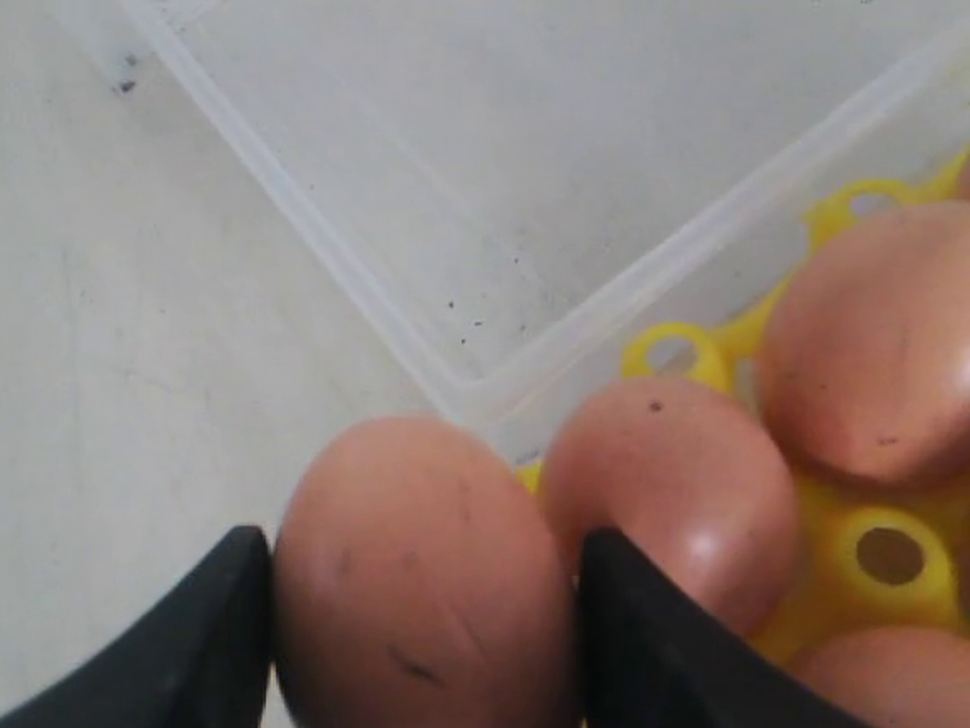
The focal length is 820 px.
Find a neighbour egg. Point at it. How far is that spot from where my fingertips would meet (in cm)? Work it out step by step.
Where the fingertips would meet: at (428, 587), depth ≈ 12.0 cm
Neighbour egg: at (669, 504), depth ≈ 11.8 cm
Forward = object depth - fingertip depth = 11.8 - 12.0 = -0.2 cm
Right of the fingertips ≈ 3.5 cm
Down from the fingertips ≈ -1.2 cm
Distance = √(forward² + right² + down²) = √((-0.2)² + 3.5² + (-1.2)²) = 3.7 cm
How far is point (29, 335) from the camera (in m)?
0.265
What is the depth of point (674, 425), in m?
0.124
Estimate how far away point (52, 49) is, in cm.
32.9
